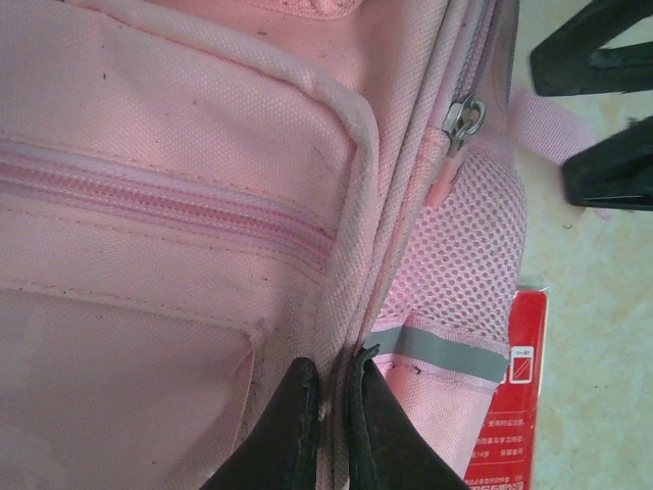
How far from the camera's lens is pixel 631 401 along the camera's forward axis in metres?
0.222

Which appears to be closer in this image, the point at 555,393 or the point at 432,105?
the point at 432,105

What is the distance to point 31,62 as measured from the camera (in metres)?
0.132

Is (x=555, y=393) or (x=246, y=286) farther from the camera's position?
(x=555, y=393)

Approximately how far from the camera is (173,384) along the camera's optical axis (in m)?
0.142

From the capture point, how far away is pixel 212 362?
14.0 cm

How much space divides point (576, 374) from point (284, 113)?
20.6 cm

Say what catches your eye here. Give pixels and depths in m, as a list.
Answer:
- grey reflective strip [439, 353]: 0.128 m

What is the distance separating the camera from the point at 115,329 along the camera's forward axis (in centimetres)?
13.8

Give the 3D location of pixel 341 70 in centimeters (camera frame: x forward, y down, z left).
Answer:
(13.5, -5.9, -0.6)

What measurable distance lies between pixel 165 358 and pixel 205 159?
0.232ft

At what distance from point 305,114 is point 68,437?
137 millimetres

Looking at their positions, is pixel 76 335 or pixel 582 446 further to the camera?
pixel 582 446

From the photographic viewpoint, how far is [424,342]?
0.128 m

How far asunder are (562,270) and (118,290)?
21.0 centimetres

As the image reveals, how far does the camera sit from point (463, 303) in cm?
12.9

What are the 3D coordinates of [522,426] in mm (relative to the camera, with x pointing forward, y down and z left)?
(202, 92, -102)

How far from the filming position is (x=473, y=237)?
5.06 inches
